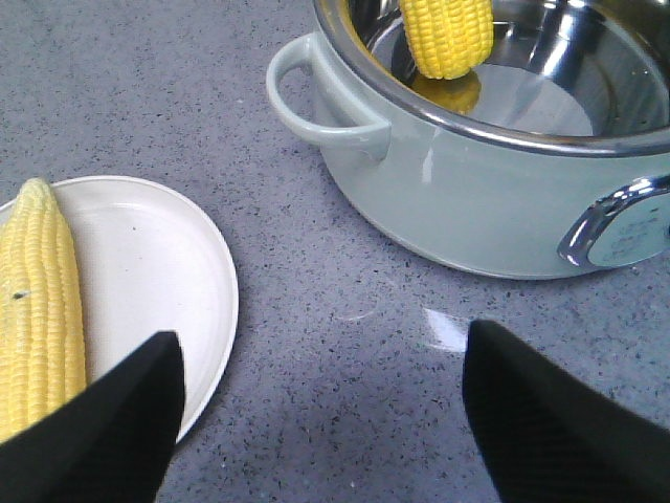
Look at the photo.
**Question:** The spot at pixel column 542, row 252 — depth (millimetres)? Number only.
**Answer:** 258

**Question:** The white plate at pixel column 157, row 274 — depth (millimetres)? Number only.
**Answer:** 330

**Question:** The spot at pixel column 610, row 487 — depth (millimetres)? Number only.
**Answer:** 65

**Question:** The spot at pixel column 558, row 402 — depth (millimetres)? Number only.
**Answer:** 82

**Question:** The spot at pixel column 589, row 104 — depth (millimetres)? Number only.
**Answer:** 351

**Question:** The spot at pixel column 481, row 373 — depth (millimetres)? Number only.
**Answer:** 110

